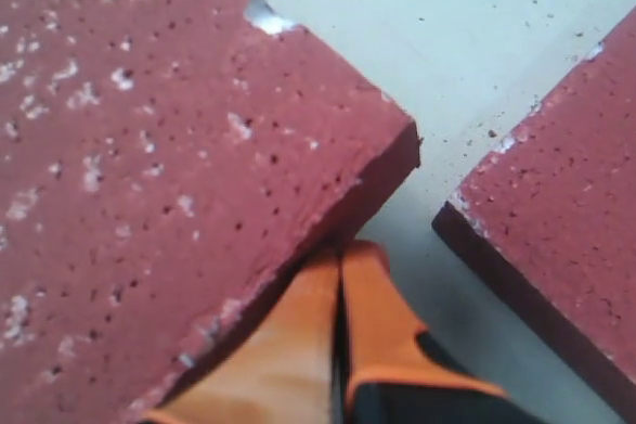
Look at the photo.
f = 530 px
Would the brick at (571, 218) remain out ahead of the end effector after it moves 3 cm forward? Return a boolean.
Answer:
true
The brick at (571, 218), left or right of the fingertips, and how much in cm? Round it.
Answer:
right 7 cm
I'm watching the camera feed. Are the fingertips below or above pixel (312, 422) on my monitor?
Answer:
above
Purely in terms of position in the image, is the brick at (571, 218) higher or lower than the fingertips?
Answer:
higher
